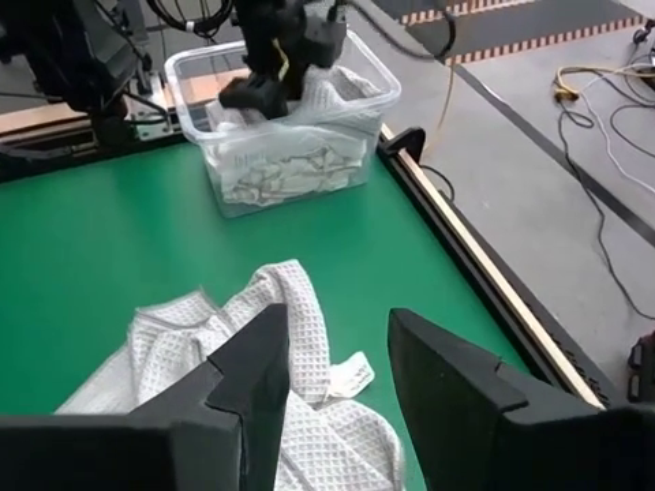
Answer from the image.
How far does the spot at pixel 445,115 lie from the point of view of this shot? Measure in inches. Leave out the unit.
88.9

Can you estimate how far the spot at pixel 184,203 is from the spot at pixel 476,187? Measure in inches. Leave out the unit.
62.3

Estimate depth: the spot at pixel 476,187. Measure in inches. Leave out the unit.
76.0

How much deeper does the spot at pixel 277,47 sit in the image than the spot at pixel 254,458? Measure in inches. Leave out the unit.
15.9

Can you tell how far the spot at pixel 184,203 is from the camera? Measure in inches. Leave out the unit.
23.5

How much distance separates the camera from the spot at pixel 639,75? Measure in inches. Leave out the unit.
100.2

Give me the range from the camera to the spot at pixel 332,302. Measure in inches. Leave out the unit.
20.1

